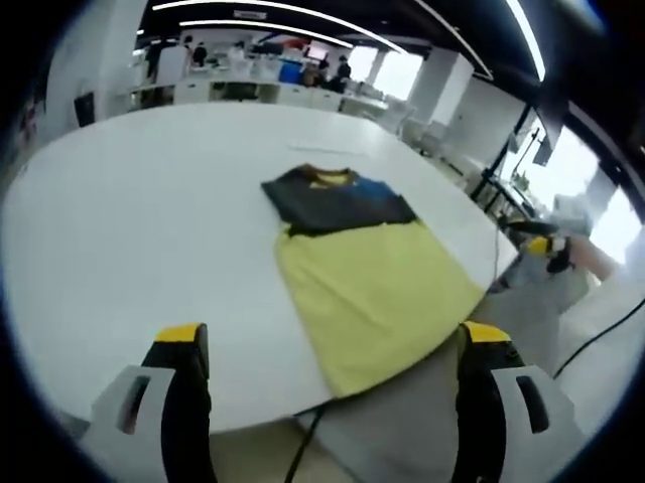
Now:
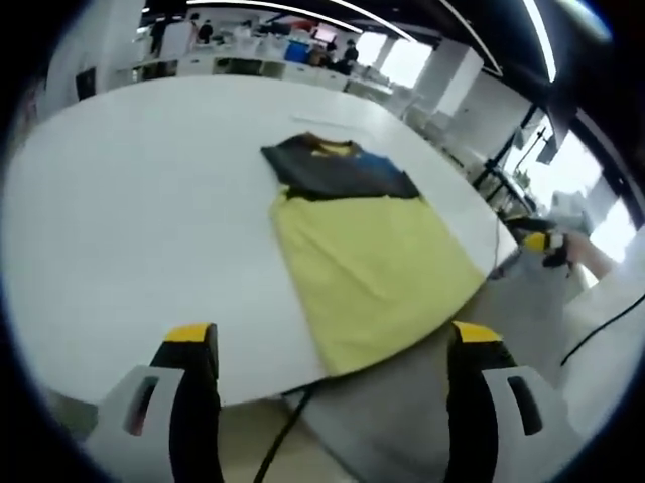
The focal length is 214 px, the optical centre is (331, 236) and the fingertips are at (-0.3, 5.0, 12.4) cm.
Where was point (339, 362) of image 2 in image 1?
[344, 384]
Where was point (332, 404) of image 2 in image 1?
[341, 423]
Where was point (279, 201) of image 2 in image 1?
[282, 239]
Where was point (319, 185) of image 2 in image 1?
[319, 219]
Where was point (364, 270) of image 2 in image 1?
[363, 300]
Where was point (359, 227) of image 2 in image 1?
[358, 258]
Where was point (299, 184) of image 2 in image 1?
[300, 221]
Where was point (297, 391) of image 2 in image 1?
[308, 413]
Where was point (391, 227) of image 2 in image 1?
[389, 254]
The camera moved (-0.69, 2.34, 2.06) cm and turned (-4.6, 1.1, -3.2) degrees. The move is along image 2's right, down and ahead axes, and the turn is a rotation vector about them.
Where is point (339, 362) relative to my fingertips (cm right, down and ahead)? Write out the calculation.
Match in image 1: (344, 384)
Lens distortion: too large to triangulate
Estimated depth ~ 18.3 cm
Right of the camera ~ 0.8 cm
Down from the camera ~ 12.3 cm
From the fingertips = (right, down, depth) - fingertips = (0.8, 12.3, 18.3) - (-0.3, 5.0, 12.4) = (1.1, 7.3, 5.9) cm
Would the fingertips close on that exact spot? no
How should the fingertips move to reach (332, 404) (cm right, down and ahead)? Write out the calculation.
Match in image 1: (341, 423)
Lens distortion: too large to triangulate
Estimated depth ~ 15.5 cm
Right of the camera ~ 0.1 cm
Down from the camera ~ 15.8 cm
From the fingertips = (right, down, depth) - fingertips = (0.1, 15.8, 15.5) - (-0.3, 5.0, 12.4) = (0.4, 10.8, 3.1) cm
Would the fingertips close on that exact spot? no
